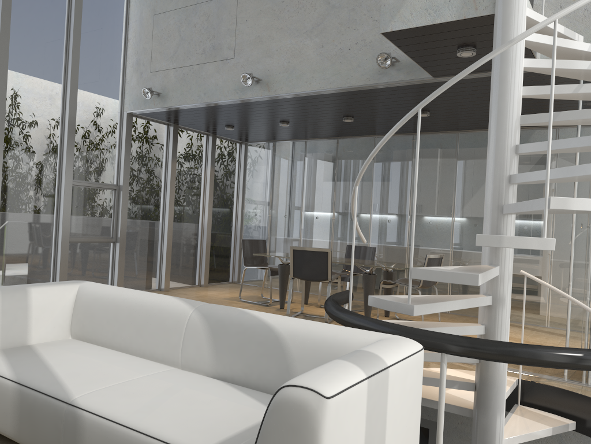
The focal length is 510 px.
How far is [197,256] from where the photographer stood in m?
8.98

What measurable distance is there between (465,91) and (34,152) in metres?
5.23

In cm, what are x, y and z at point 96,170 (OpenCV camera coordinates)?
(-281, -73, 722)

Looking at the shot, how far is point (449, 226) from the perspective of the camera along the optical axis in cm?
762

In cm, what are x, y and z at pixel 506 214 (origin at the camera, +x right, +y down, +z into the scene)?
(138, -5, 335)

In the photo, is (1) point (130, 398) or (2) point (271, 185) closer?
(1) point (130, 398)

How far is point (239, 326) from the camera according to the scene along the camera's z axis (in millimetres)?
2659

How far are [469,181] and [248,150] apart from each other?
420 centimetres

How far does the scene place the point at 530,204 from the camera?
2.77 meters

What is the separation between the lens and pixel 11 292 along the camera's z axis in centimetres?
313

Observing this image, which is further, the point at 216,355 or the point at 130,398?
the point at 216,355

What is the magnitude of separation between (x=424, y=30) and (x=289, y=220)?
5639mm

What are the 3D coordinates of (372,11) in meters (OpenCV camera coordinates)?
(0.81, -2.20, 5.36)

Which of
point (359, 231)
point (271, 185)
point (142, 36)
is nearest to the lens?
point (359, 231)

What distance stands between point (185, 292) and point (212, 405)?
6208mm

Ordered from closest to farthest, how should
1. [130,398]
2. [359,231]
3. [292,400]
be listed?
[292,400] → [130,398] → [359,231]

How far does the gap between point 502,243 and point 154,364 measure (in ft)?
6.39

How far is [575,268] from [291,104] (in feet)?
12.2

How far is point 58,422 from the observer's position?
2.26m

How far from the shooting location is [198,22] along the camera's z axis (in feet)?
22.1

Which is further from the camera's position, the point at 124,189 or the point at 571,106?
the point at 124,189

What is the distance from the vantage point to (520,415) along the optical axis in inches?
158

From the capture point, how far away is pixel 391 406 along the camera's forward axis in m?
1.97
